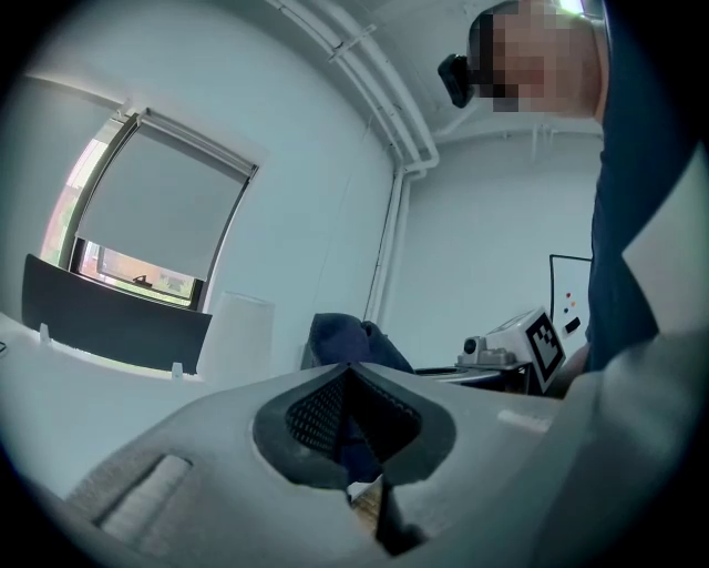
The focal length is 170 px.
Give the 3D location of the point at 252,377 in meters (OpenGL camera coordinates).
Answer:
(-0.205, -0.190, -0.276)

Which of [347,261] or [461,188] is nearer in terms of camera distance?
[347,261]

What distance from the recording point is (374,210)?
1.34 m

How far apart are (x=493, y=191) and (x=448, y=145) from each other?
89.0cm

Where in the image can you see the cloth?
(341,336)

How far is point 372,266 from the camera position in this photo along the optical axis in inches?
53.84

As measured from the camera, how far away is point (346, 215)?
108.7 centimetres

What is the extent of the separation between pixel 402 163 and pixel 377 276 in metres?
1.25

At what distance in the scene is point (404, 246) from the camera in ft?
5.07

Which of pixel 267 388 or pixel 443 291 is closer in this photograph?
pixel 267 388

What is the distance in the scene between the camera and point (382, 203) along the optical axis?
1.43 meters

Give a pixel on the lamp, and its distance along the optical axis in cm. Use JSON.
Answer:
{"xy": [235, 334], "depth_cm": 26.3}

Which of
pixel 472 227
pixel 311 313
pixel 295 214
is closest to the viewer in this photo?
pixel 295 214

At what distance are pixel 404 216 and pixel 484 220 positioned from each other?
74.2 cm

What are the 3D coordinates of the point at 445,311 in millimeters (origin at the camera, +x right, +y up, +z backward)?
(711, -225, -1207)

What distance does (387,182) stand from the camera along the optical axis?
1463mm

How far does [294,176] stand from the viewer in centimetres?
75.9

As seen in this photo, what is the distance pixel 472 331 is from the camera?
3.479 ft

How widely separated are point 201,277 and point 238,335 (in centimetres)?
62.1
